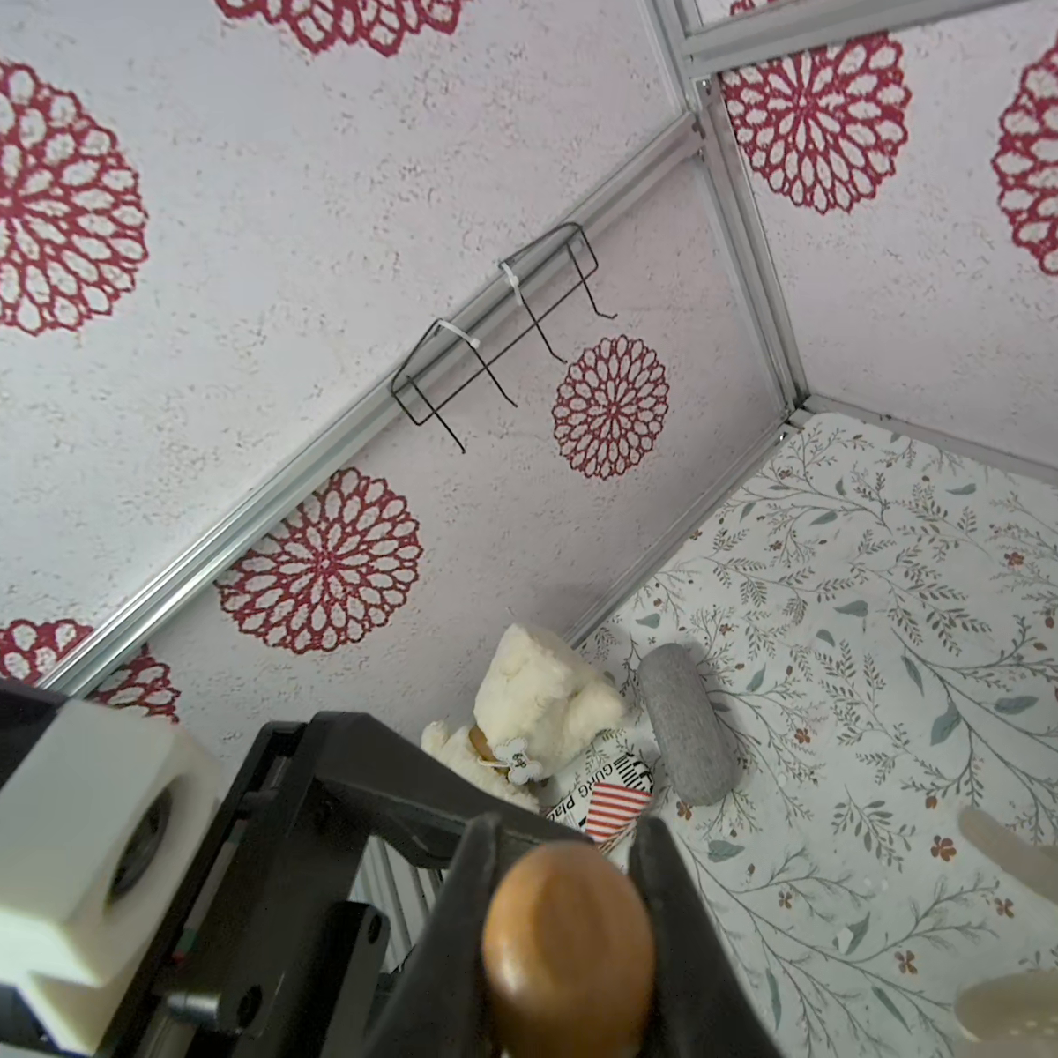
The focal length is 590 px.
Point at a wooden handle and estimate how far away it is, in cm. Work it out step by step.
Location: (565, 942)
Edges: (482, 949), (653, 949)
Span in the image = 653 - 482 = 171 px
Actual span ≈ 1.9 cm
Distance = focal length * actual span / span in the image = 590 * 1.9 / 171 = 6.6 cm
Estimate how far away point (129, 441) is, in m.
0.51
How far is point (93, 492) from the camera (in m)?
0.52
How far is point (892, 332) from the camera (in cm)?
66.2
